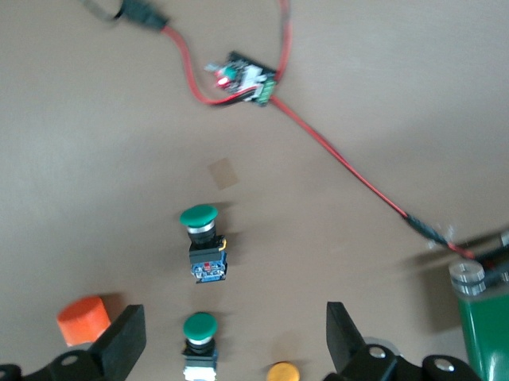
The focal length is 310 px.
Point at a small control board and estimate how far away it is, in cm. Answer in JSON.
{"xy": [241, 75], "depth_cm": 28.5}
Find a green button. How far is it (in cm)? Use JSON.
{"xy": [196, 216], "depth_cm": 30.9}
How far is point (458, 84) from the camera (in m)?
0.297
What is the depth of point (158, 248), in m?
0.349
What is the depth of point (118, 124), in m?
0.309
